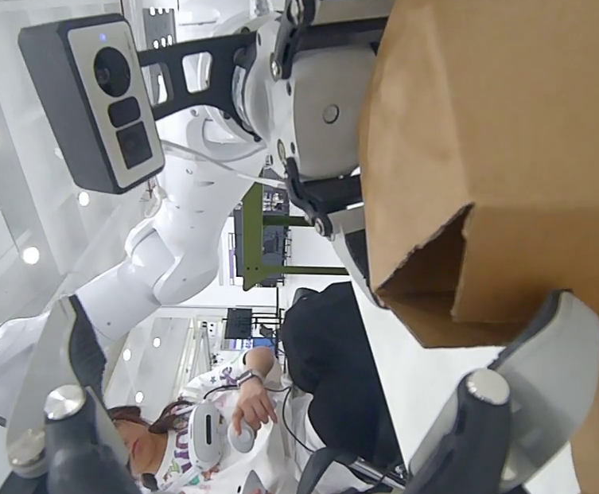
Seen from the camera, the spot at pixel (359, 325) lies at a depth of 70.6 cm.
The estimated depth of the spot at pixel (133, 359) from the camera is 539.7 cm.
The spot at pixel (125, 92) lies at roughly 15.1 cm from the camera.
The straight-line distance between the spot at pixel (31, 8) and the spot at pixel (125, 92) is 595.9 cm.
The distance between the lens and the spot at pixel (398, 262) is 11.2 cm.
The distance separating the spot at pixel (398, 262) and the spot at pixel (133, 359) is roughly 603.9 cm.
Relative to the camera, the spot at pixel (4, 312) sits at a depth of 437.3 cm.
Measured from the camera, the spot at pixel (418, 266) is 12.2 cm away.
